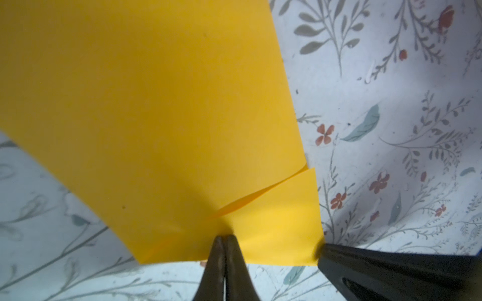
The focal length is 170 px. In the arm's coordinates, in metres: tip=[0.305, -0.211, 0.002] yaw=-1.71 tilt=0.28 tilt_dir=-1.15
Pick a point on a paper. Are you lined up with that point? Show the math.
Paper: at (161, 109)
Going straight down, the gripper lands at: (224, 242)
Error right in the picture: about -0.026 m
Error up in the picture: about 0.071 m
Picture right, in the arm's axes = (cos(yaw), sin(yaw)) = (cos(-1.71), sin(-1.71)) = (-0.139, -0.990)
Picture up, in the arm's axes = (-sin(yaw), cos(yaw)) = (0.990, -0.139)
Move = error right * picture right + error up * picture up = -0.026 * (-0.139, -0.990) + 0.071 * (0.990, -0.139) = (0.074, 0.016) m
Goal = tip + move = (0.305, -0.211) + (0.074, 0.016) = (0.379, -0.195) m
Distance to move = sqrt(0.074^2 + 0.016^2) = 0.076 m
Lined up (within 0.02 m)? 0.076 >= 0.02, so no
